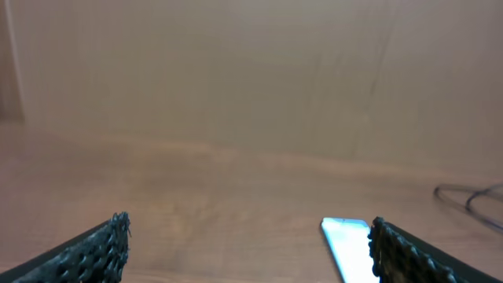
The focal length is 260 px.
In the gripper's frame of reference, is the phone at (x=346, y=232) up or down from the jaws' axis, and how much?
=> down: 22.0 centimetres
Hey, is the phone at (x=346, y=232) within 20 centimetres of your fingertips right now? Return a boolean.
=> false
